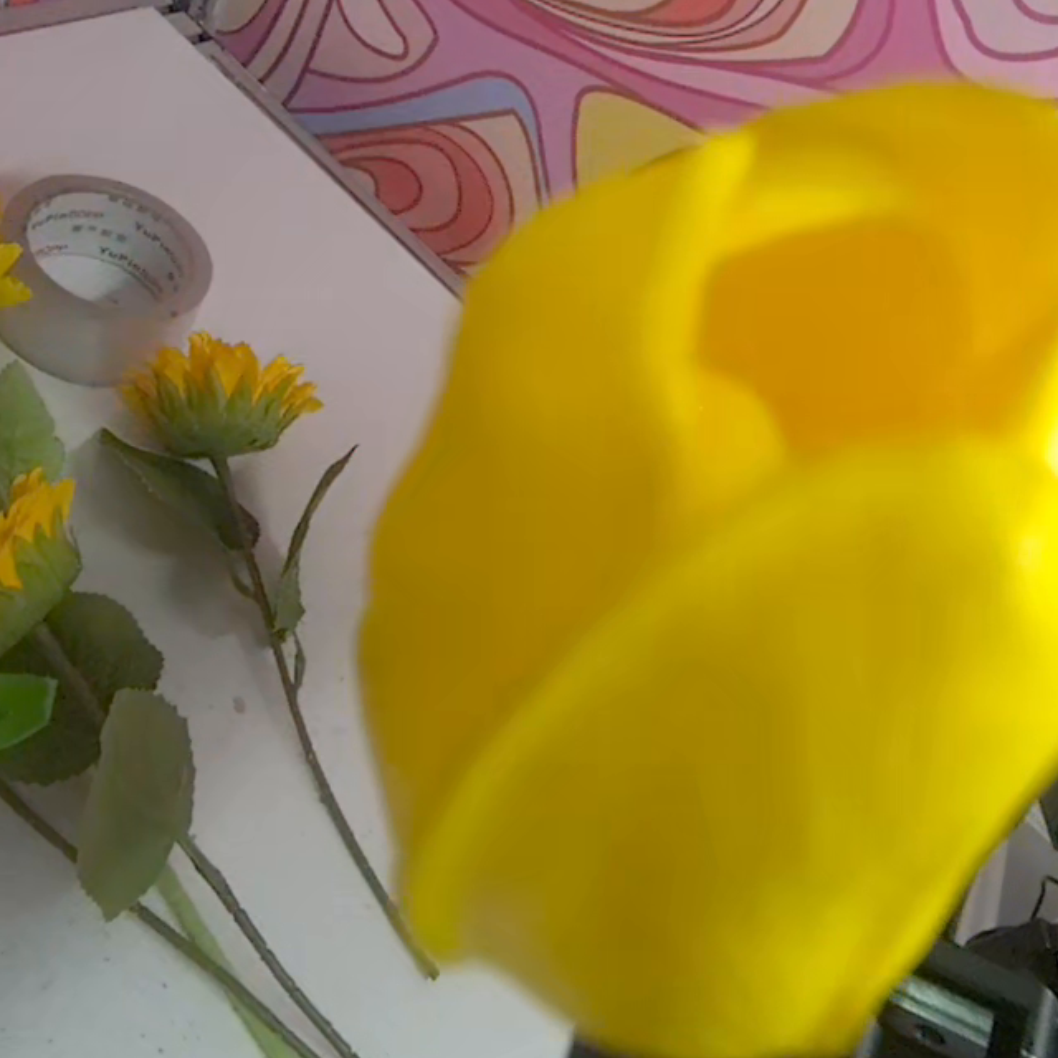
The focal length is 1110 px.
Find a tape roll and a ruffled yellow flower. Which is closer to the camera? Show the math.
Tape roll: pixel (116, 260), depth ≈ 60.8 cm
Ruffled yellow flower: pixel (215, 404), depth ≈ 53.3 cm
Comparison: 53.3 < 60.8
Closer to the camera: ruffled yellow flower
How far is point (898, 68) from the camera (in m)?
0.672
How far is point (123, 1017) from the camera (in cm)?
40.1
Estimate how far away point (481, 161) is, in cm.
81.3
